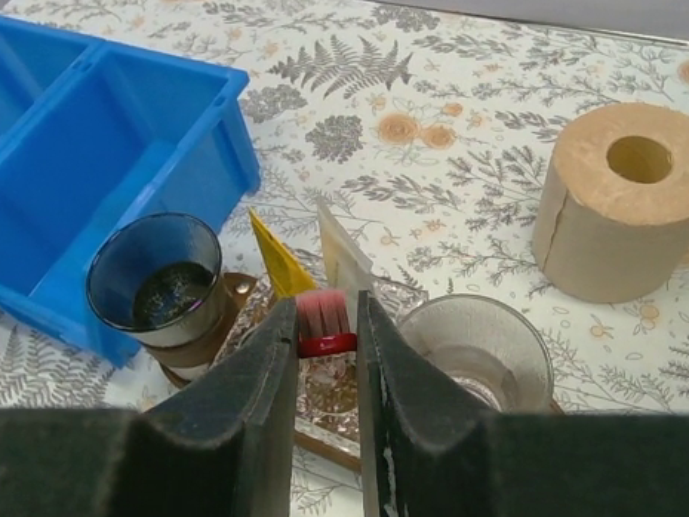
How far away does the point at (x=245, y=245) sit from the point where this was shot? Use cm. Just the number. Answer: 51.1
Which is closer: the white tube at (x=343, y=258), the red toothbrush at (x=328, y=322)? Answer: red toothbrush
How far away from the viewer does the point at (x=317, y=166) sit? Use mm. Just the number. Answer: 547
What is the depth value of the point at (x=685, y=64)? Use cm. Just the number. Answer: 55.6
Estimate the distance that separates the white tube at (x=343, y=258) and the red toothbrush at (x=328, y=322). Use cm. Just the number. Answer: 14.7
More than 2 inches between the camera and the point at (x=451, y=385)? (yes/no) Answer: Yes
